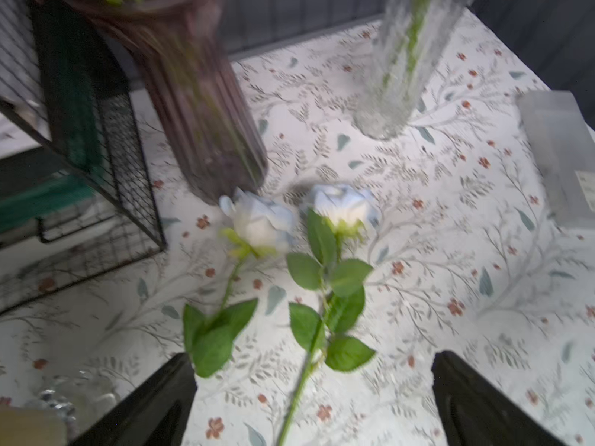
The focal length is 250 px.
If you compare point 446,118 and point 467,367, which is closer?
point 467,367

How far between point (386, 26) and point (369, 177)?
0.519 ft

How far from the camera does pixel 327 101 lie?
0.389 m

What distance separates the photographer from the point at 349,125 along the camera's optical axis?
0.372 meters

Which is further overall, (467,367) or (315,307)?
(315,307)

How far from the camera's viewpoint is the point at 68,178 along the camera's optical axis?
0.676 feet

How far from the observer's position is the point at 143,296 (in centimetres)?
28.3

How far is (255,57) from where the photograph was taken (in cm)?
42.1

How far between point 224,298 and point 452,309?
259 millimetres

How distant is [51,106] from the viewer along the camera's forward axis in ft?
0.616

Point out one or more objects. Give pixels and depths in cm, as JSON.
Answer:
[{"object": "dark purple vase", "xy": [206, 116], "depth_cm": 21.3}, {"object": "tabletop", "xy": [456, 239], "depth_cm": 30.8}]

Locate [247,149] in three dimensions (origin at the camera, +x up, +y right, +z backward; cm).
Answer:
(7.1, -5.2, -26.2)

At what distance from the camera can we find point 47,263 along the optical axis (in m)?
0.293

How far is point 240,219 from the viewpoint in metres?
0.258

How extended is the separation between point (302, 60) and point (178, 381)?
1.499 feet

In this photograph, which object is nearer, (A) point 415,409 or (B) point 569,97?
(A) point 415,409

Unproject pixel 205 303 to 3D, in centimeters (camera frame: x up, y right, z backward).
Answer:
(-8.2, -10.1, -28.2)

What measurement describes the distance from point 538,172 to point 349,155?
0.277 meters
